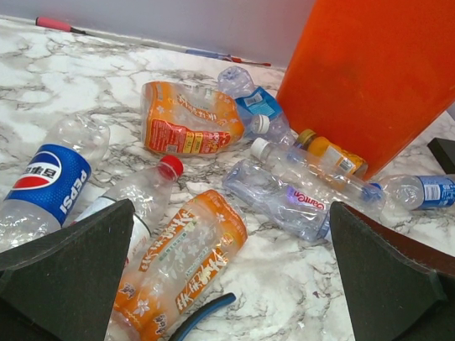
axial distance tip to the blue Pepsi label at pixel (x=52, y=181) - 12.0 cm
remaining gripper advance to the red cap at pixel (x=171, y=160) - 19.0 cm
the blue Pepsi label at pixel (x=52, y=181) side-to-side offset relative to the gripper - 18.9 cm left
